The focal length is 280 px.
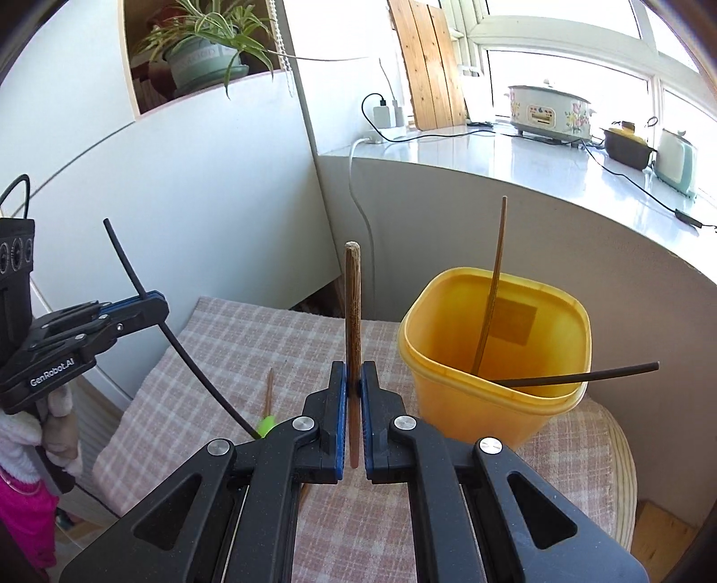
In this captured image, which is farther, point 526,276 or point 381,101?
point 381,101

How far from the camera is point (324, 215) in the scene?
24.14 inches

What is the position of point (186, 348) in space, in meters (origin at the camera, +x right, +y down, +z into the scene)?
(-0.286, 0.086, 0.409)

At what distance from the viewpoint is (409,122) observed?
0.633 meters

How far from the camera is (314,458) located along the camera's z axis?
0.219 feet

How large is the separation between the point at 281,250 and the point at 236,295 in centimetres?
13.7

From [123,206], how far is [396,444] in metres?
0.507

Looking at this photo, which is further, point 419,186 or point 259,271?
point 259,271

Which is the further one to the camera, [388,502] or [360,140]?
[360,140]

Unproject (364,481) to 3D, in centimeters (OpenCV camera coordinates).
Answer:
(1.2, 18.1, 22.9)

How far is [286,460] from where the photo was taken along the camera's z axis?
0.061m

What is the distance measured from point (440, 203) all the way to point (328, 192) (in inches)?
11.09

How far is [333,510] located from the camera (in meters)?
0.209

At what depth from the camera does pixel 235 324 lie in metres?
0.433

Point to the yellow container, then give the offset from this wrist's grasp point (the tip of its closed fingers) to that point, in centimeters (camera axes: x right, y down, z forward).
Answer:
(493,359), offset (14.8, 2.8, 13.1)

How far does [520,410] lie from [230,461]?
0.495 feet

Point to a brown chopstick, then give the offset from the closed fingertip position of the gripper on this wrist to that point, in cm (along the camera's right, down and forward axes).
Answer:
[353,354], offset (-0.1, -1.4, -1.9)

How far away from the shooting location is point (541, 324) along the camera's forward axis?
0.682 ft

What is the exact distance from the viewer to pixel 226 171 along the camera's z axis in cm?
42.5
